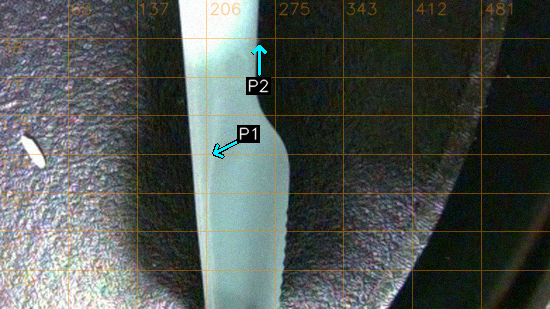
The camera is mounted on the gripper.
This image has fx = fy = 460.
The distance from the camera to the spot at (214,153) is 3.6 inches.
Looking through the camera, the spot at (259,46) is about 3.4 inches away.
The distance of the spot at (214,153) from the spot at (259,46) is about 0.9 inches.
